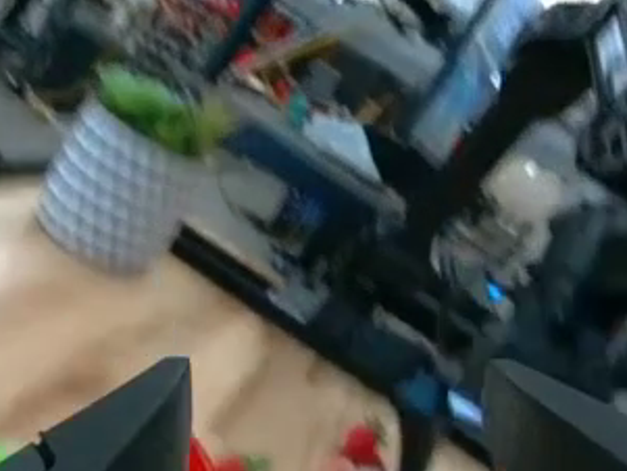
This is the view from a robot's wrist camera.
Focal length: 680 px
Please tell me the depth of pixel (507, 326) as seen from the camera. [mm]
354 millimetres

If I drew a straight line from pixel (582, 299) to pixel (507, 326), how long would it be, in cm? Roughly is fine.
5 centimetres

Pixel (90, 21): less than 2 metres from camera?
no

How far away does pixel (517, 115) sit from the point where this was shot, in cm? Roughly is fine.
63 centimetres

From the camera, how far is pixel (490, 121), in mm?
645 millimetres

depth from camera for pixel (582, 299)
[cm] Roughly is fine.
32 centimetres

